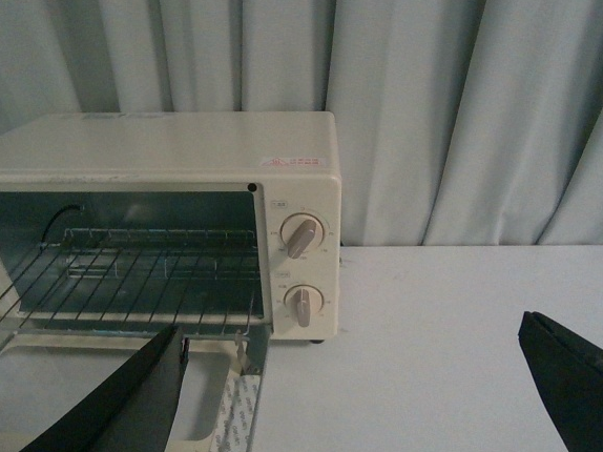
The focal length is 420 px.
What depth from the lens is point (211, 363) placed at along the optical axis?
16.89 inches

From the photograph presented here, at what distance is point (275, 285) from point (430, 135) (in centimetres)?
29.4

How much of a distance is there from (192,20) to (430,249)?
433 millimetres

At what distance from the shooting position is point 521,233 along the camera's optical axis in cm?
61.8

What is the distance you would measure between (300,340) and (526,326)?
14.96 inches

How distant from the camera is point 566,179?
0.57 metres

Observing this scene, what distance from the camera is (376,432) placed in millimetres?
364

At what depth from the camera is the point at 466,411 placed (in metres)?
0.38

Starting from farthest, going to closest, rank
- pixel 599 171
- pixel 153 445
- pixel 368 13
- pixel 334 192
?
1. pixel 599 171
2. pixel 368 13
3. pixel 334 192
4. pixel 153 445

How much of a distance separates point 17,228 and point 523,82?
0.56 m

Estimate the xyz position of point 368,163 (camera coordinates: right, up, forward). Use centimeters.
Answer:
(8.6, 8.1, 54.3)

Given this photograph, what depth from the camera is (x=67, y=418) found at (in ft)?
0.23

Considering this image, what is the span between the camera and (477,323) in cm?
48.4

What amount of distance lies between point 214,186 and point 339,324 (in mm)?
236

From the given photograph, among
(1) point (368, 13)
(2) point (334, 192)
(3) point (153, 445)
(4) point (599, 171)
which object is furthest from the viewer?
(4) point (599, 171)

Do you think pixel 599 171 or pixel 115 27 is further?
pixel 599 171

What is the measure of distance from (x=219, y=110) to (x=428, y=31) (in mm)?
255

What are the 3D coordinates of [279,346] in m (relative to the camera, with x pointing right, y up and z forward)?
(-0.023, -0.131, 0.452)

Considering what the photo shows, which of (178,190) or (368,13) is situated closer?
(178,190)

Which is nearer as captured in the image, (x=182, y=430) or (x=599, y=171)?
(x=182, y=430)

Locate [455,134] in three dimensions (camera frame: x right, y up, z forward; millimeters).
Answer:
(191, 114, 521)

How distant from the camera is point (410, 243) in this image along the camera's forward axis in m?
0.63

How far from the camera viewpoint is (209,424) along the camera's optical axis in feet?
1.21
